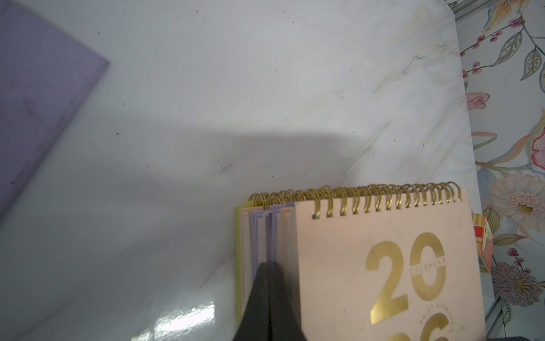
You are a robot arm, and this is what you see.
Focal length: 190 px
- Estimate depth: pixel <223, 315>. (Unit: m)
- 0.127 m.
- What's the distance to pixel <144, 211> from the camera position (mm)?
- 110 mm.
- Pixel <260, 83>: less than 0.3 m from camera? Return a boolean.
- True
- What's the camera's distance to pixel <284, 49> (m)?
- 0.179 m.
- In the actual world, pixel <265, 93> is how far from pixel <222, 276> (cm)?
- 13.5 cm.
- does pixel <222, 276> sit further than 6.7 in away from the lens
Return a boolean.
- False
